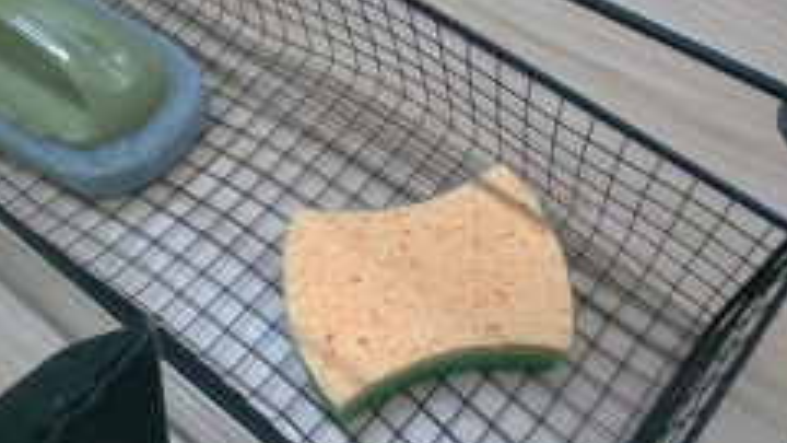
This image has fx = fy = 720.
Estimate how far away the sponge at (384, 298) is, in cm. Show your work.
True size ≈ 10.0 cm
Opposite edges: (288, 323), (562, 254)
Size in pixels = √((562 - 288)² + (323 - 254)²) = 283 px
Distance from the camera = focal length × true size / size in pixels = 720 × 10.0 / 283 = 25.4 cm
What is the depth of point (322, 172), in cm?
31.0
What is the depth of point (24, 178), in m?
0.31
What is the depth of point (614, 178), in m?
0.30
